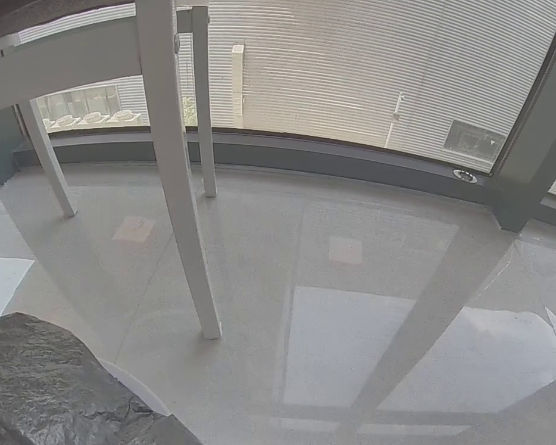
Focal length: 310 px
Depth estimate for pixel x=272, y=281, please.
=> Estimated at 52.3 centimeters.
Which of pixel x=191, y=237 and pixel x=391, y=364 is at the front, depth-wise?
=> Going with pixel x=191, y=237.
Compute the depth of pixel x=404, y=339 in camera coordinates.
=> Pixel x=404, y=339 sits about 43.2 centimeters away.
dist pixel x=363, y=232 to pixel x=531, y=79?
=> Roughly 60.5 centimeters.
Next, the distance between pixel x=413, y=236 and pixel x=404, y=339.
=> Close to 27.8 centimeters.
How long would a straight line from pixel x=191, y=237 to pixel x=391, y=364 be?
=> It comes to 32.8 centimeters.
